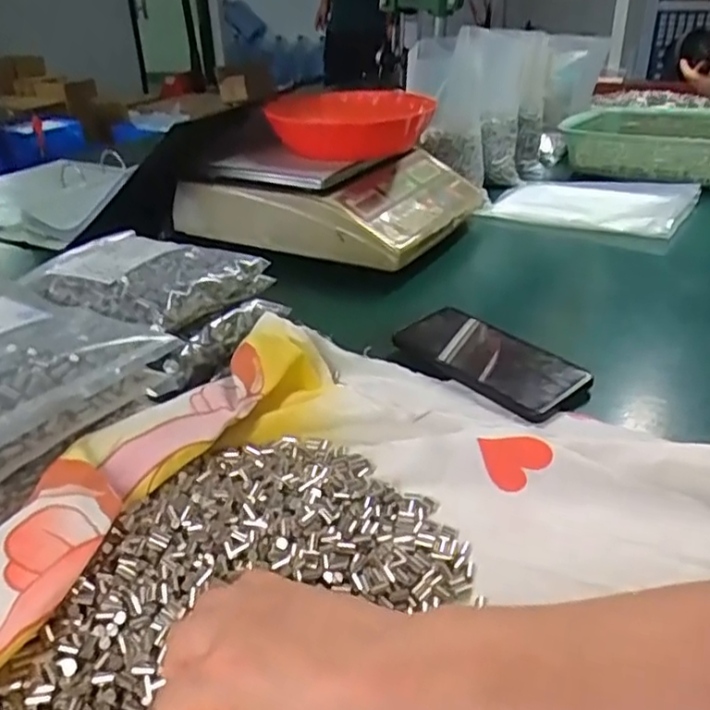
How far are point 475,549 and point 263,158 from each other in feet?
1.98

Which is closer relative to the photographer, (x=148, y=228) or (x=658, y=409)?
(x=658, y=409)

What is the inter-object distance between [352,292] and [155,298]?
304mm

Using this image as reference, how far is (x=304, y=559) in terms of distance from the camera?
1.217 ft

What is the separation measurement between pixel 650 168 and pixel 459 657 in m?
0.92

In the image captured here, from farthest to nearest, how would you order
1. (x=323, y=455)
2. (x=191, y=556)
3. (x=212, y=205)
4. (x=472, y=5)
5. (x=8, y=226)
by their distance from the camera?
(x=472, y=5) > (x=8, y=226) > (x=212, y=205) > (x=323, y=455) > (x=191, y=556)

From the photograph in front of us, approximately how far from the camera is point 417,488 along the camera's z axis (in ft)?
1.46

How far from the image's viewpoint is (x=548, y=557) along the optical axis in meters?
0.38

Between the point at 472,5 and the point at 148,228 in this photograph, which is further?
the point at 472,5

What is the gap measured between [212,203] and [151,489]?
1.516 feet

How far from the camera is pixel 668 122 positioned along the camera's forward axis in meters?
1.07

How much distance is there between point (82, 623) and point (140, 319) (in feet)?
0.73

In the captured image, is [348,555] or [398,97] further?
[398,97]

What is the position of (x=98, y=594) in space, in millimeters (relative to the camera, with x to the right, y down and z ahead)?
(-135, 126, 355)

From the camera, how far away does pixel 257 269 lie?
22.52 inches

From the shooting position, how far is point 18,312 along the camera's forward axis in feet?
1.47

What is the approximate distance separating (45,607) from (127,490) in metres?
0.11

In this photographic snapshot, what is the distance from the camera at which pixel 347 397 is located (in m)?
0.50

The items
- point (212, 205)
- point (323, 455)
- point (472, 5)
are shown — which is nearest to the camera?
point (323, 455)

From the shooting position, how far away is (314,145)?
0.81 meters

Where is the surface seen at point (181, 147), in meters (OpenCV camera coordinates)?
(-0.212, -0.254, 0.823)

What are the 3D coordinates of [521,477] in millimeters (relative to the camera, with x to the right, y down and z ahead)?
(108, 79, 435)

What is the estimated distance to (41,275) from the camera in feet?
1.78
